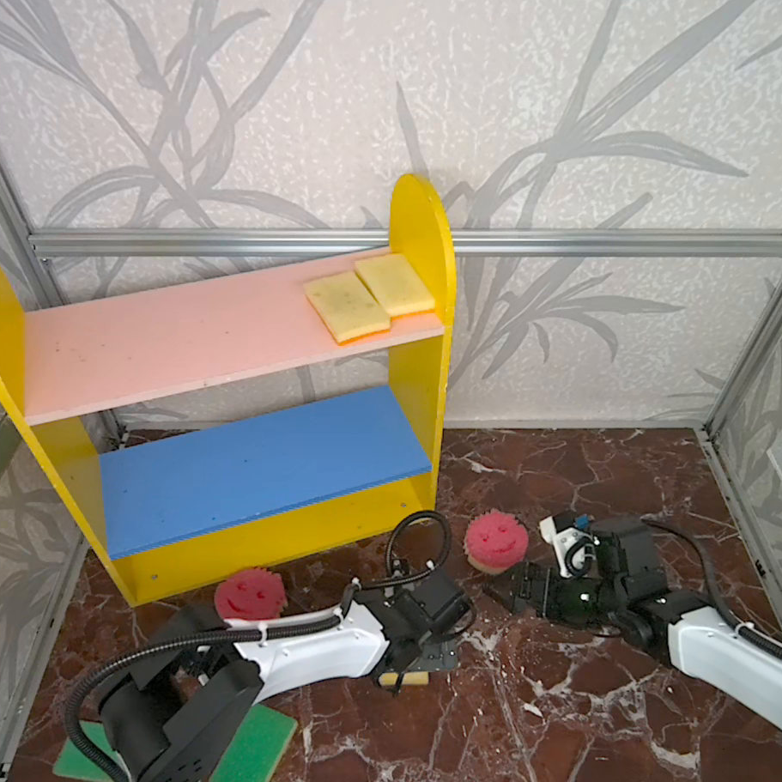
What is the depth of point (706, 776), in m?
0.84
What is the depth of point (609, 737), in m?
0.86
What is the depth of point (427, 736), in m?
0.87
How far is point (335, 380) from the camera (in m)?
1.20
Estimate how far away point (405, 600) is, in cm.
72.3
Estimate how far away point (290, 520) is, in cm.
95.3
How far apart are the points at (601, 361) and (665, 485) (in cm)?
25.6
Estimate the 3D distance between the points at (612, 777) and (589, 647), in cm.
18.2
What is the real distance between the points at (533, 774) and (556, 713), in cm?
9.2
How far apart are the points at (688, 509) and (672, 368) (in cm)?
27.4
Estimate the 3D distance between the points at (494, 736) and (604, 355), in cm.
70.4
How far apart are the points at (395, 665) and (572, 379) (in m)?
0.76
